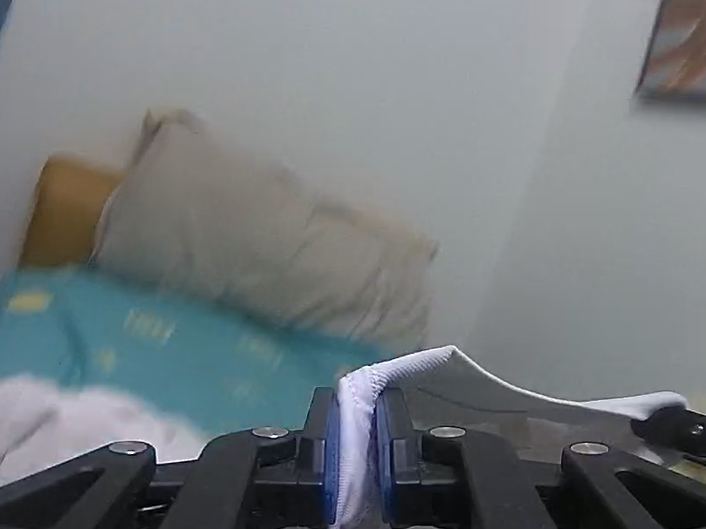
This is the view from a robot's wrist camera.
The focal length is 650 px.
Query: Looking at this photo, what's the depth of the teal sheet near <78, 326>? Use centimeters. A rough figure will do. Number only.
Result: 87
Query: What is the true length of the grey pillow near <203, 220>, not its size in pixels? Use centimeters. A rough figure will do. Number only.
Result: 66
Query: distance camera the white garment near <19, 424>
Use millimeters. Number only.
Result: 440
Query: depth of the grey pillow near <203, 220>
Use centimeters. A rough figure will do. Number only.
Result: 117
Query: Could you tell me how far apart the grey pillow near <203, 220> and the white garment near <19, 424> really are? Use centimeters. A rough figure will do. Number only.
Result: 76
